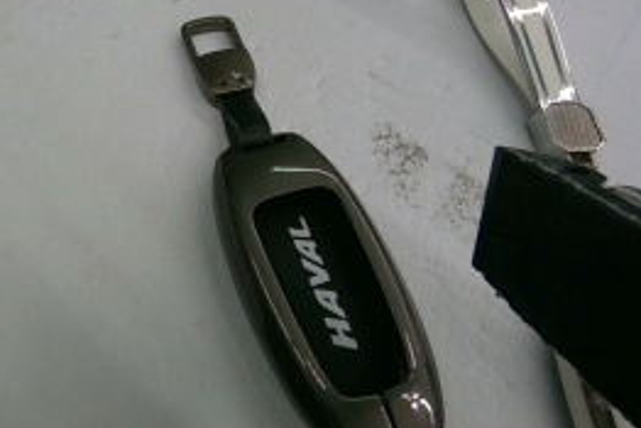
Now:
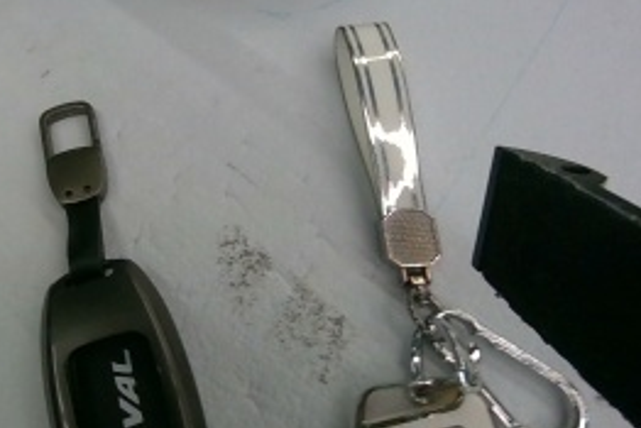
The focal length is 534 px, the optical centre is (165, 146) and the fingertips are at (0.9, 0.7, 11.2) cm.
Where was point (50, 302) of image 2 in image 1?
[223, 168]
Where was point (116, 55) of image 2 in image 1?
out of view
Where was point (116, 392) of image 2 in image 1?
[297, 253]
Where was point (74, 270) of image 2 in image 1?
[240, 144]
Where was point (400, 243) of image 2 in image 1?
[562, 130]
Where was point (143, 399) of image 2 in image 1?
[327, 259]
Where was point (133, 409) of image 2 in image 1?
[318, 269]
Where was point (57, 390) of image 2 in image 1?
[244, 239]
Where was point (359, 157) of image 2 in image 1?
[498, 69]
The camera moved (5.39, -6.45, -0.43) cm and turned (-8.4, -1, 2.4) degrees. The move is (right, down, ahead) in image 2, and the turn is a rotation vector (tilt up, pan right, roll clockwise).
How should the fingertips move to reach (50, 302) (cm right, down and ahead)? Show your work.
Match in image 1: (223, 168)
Lens distortion: small
Without the rotation = (223, 168) rotated by (8.4, 1, -2.4) degrees = (232, 87)
Disparity in y = 87 - 302 = -215 px
Pixels from centre = 87 - 146 = -59 px
Depth = (focal length × move down - pixels from centre × move ahead) / disparity = (534 × (-6.45) - (-59) × (-0.43)) / (-215) = (-3444.3 - 25.37) / (-215) = -3469.67 / (-215) = 16.1 cm
Right of the camera = (x - centre x) × depth / focal length = (50 - 165) × 16.1 / 534 = -3.5 cm
Down from the camera = (y - centre y) × depth / focal length = (302 - 146) × 16.1 / 534 = 4.7 cm
Offset = (right, down, depth) - fingertips = (-3.5, 4.7, 16.1) - (0.9, 0.7, 11.2) = (-4.4, 4.0, 4.9) cm
If I closed now, would that point be between the fingertips? no
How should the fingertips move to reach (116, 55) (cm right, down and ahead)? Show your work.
Match in image 1: out of view, so can't triangulate
Estimated depth ≈ 21.8 cm
Right of the camera = (x - centre x) × depth / focal length = (116 - 165) × 21.8 / 534 = -2.0 cm
Down from the camera = (y - centre y) × depth / focal length = (55 - 146) × 21.8 / 534 = -3.7 cm
Offset = (right, down, depth) - fingertips = (-2.0, -3.7, 21.8) - (0.9, 0.7, 11.2) = (-2.9, -4.4, 10.6) cm
If I closed now, would that point be between the fingertips? no
